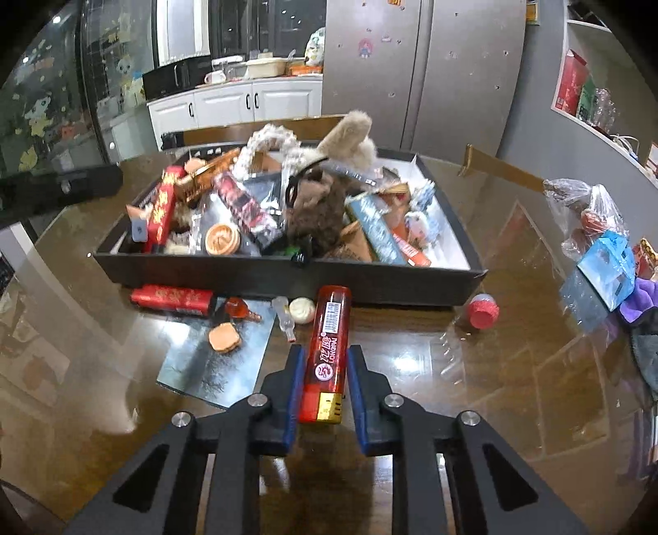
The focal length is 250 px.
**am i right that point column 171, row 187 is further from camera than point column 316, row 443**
Yes

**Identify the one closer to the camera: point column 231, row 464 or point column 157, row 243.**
point column 231, row 464

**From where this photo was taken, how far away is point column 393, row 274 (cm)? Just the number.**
15.1

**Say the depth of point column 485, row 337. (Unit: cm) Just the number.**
16.6

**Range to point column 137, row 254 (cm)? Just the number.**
14.7

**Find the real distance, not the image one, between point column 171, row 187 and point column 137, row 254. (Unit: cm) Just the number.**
5.8

